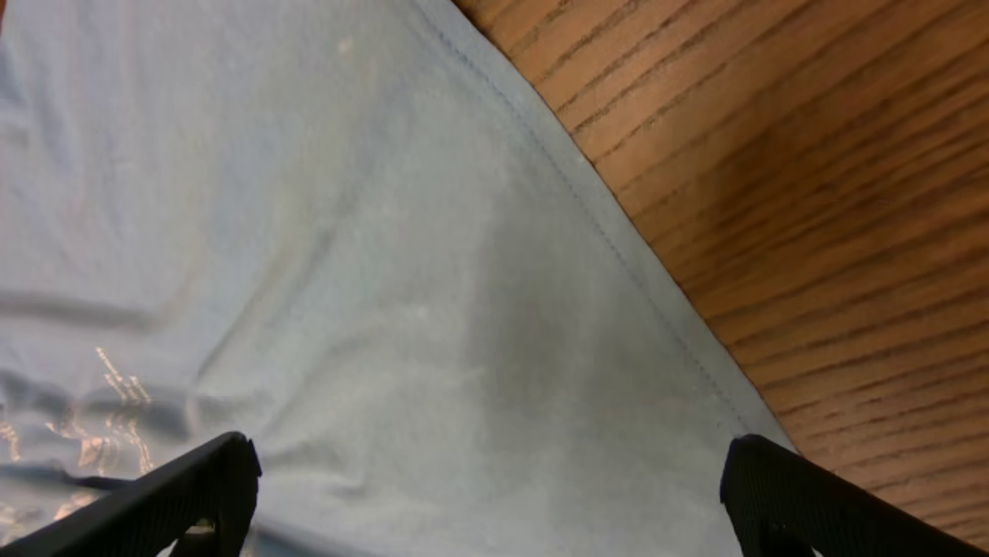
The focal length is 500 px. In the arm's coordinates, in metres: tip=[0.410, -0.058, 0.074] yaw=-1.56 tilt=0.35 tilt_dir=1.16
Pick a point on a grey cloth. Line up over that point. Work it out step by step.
Grey cloth: pixel (331, 265)
Where the gripper would land: (569, 315)
Error right in the image ≈ -0.095 m
Error up in the image ≈ 0.008 m
Image right, in the arm's axes = (cos(yaw), sin(yaw)) = (cos(-1.56), sin(-1.56)) = (0.011, -1.000)
Image up, in the arm's axes = (-sin(yaw), cos(yaw)) = (1.000, 0.011)
Move = error right * image right + error up * image up = -0.095 * (0.011, -1.000) + 0.008 * (1.000, 0.011) = (0.007, 0.095) m
Goal = tip + move = (0.410, -0.058) + (0.007, 0.095) = (0.417, 0.037) m
Length of the move = sqrt(0.007^2 + 0.095^2) = 0.095 m
Lined up to begin with (within 0.02 m)? 0.095 >= 0.02, so no
